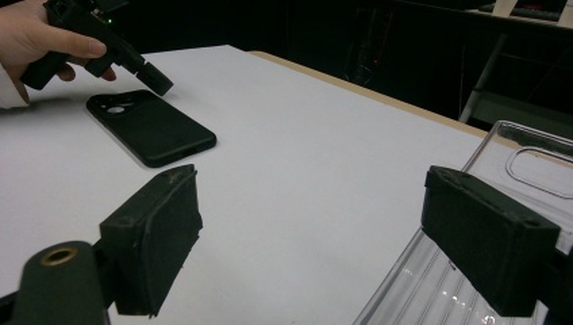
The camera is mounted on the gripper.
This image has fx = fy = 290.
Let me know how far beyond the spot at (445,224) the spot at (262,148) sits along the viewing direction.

0.23 metres

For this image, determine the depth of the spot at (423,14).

1.01 metres

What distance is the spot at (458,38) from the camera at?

1.55 metres

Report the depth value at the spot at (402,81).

1.83 metres

